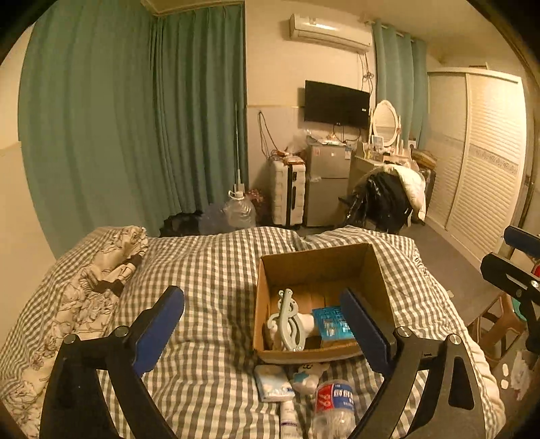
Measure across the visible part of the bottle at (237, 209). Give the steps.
Physical size ≈ 24.1 cm
Opposite edges: (224, 211), (254, 207)
Size in pixels = √((254 − 224)² + (211 − 207)²) = 30 px
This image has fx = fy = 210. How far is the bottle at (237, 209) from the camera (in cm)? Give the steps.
Distance = focal length × physical size ÷ size in pixels = 210 × 24.1 ÷ 30 = 168.7 cm
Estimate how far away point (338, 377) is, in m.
0.278
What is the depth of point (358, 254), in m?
0.372
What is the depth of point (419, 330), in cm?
26.9
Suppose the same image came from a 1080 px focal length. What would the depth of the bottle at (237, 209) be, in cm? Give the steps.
Distance = focal length × physical size ÷ size in pixels = 1080 × 24.1 ÷ 30 = 867.6 cm
